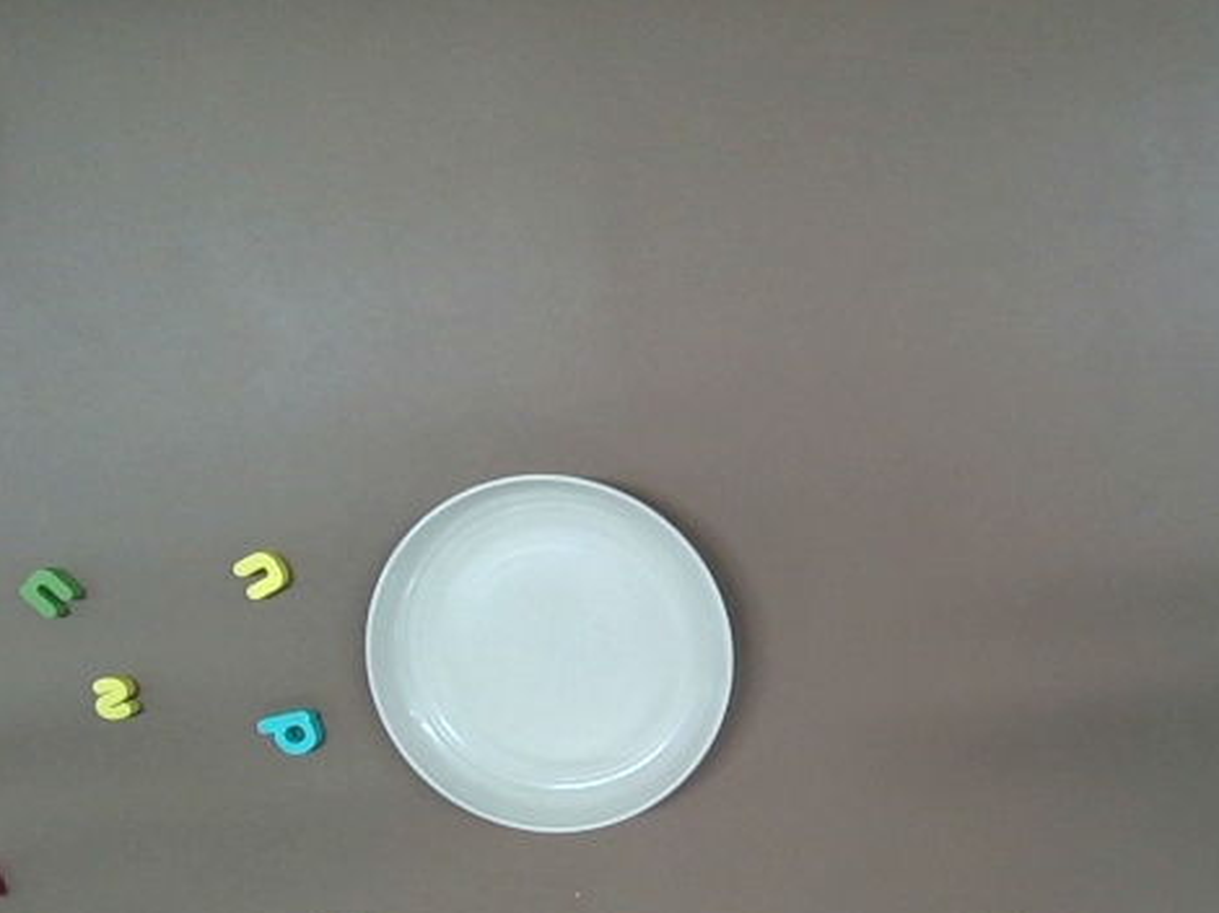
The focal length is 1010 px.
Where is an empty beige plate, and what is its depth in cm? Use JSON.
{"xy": [551, 654], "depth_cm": 56.0}
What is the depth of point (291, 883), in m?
0.59
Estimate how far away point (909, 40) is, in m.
0.51
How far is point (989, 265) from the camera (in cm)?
52.3
